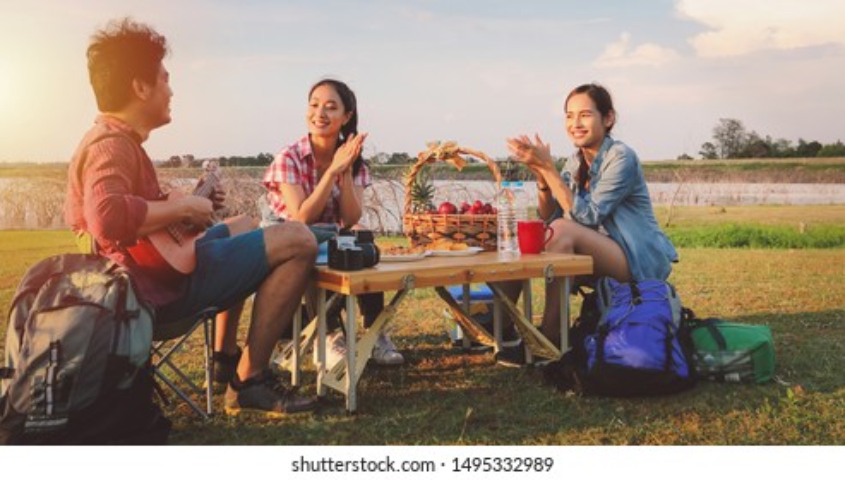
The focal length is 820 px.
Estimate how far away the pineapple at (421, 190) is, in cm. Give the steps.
Edges: (424, 168), (424, 212)
True size ~ 23.6 cm
Size in pixels = 212 - 168 = 44 px
Distance from the camera = focal length * true size / size in pixels = 820 * 23.6 / 44 = 439.8 cm
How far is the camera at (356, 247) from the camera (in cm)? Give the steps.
Edges: (327, 252), (380, 252)
True size ~ 21.5 cm
Size in pixels = 380 - 327 = 53 px
Distance from the camera = focal length * true size / size in pixels = 820 * 21.5 / 53 = 332.6 cm
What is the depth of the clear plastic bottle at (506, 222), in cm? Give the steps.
Edges: (503, 185), (508, 259)
True size ~ 36.8 cm
Size in pixels = sqrt((508 - 503)**2 + (259 - 185)**2) = 74 px
Distance from the camera = focal length * true size / size in pixels = 820 * 36.8 / 74 = 407.8 cm
